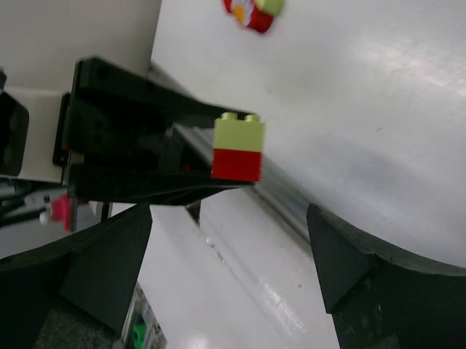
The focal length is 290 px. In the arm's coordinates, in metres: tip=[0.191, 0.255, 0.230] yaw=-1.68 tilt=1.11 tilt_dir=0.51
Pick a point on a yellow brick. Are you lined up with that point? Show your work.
Yellow brick: at (234, 134)
Going straight down, the gripper lands at: (394, 184)
Error right in the image ≈ -0.028 m
Error up in the image ≈ 0.042 m
Image right, in the arm's axes = (cos(yaw), sin(yaw)) = (cos(-1.68), sin(-1.68)) = (-0.109, -0.994)
Image up, in the arm's axes = (-sin(yaw), cos(yaw)) = (0.994, -0.109)
Move = error right · image right + error up · image up = -0.028 · (-0.109, -0.994) + 0.042 · (0.994, -0.109) = (0.045, 0.023) m
Goal = tip + move = (0.191, 0.255) + (0.045, 0.023) = (0.236, 0.278) m
Length of the move = √(0.045² + 0.023²) = 0.051 m
Lined up (within 0.02 m)? 0.051 ≥ 0.02, so no
